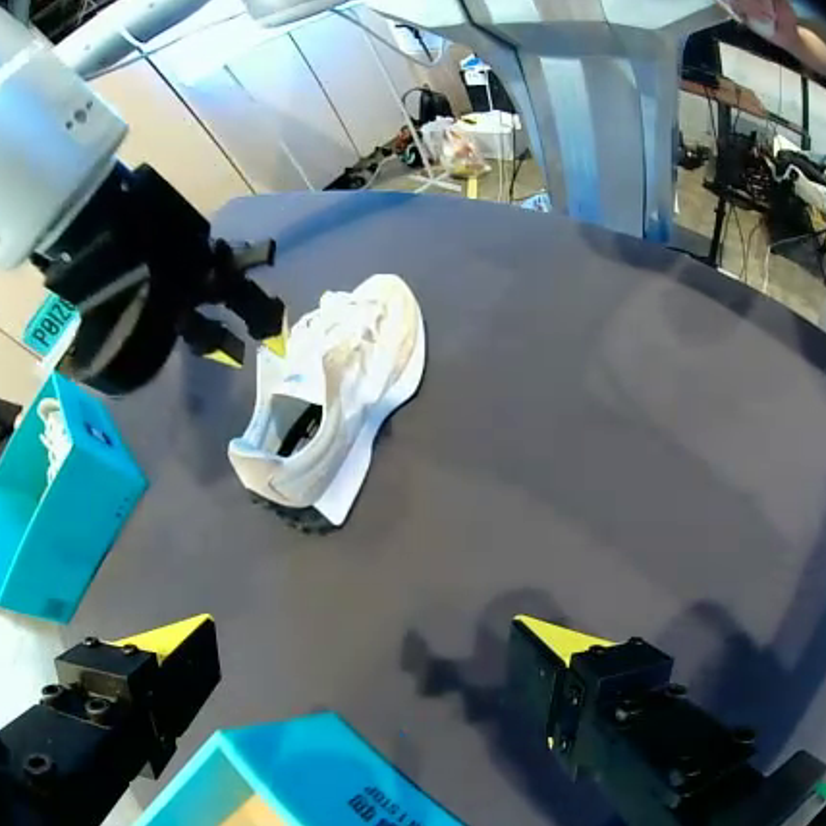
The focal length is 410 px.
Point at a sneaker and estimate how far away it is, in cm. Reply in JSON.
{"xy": [330, 392], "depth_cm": 33.0}
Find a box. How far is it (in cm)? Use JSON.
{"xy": [309, 807], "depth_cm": 17.4}
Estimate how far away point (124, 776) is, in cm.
4.8
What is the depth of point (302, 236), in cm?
65.5
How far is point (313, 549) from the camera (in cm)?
38.8
